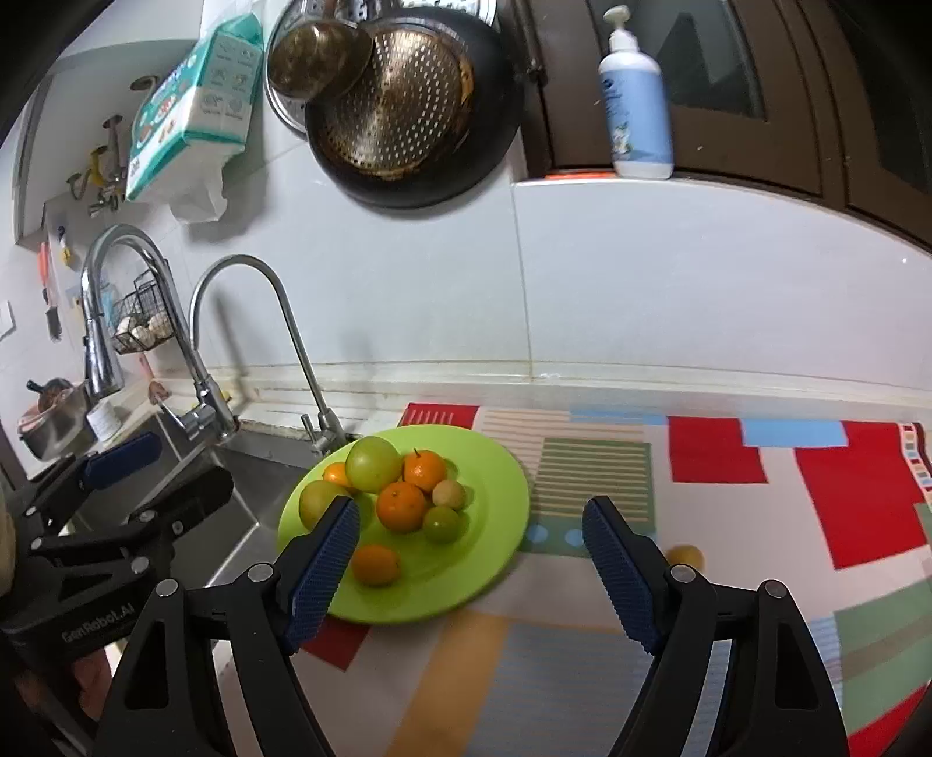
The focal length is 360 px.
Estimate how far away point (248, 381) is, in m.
0.542
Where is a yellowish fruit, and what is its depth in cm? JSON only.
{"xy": [315, 498], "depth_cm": 25.7}
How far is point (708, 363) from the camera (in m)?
0.310
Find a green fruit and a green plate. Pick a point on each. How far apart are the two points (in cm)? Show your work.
Green fruit: pixel (373, 463), depth: about 28.1 cm
Green plate: pixel (441, 576), depth: about 22.8 cm
Offset in the image plane: about 9.2 cm
Depth offset = 28.1 - 22.8 = 5.3 cm
Straight-line distance = sqrt(offset in the image plane^2 + depth offset^2) = sqrt(9.2^2 + 5.3^2) = 10.6 cm
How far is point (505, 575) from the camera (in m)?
0.233
